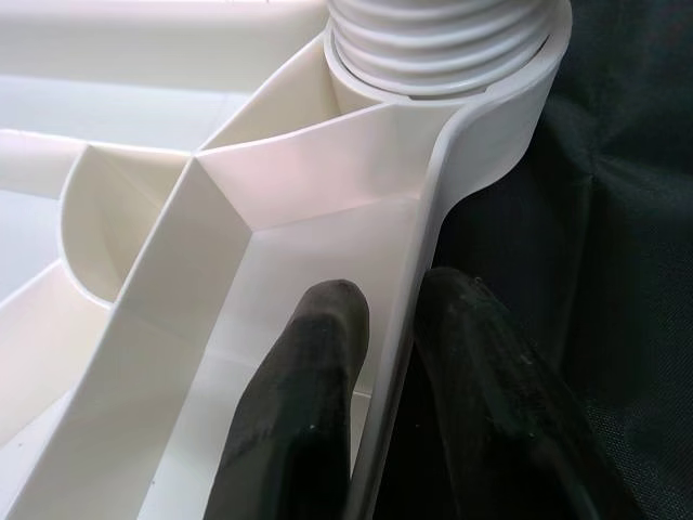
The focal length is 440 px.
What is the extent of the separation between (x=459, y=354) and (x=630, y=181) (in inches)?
4.33

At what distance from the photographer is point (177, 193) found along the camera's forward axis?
13.3cm

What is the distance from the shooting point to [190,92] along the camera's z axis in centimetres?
20.9

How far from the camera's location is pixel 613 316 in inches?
4.74

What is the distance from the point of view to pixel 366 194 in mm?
150

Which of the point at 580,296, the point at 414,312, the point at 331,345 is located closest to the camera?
the point at 331,345

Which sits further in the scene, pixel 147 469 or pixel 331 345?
pixel 147 469

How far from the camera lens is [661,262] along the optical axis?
0.411ft

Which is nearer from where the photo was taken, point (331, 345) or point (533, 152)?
point (331, 345)

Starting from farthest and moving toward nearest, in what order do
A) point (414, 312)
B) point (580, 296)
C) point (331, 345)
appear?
point (580, 296) → point (414, 312) → point (331, 345)

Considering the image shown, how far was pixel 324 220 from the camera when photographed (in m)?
0.16

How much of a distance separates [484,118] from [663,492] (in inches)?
3.72

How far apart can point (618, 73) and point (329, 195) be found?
118 millimetres

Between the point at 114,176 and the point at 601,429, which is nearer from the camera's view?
the point at 601,429

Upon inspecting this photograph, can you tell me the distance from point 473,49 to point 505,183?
0.06m

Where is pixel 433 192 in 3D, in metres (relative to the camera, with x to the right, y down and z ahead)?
(0.018, -0.014, 0.097)

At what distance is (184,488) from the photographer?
12.5 cm

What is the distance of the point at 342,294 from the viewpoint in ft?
0.27

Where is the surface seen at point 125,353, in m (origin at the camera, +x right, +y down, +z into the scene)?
(-0.061, 0.026, 0.117)

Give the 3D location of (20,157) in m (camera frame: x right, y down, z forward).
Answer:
(-0.135, -0.040, 0.176)

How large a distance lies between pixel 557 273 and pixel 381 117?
0.228ft

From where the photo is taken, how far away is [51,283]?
0.14 meters

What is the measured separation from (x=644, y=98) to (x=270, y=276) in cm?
14.7
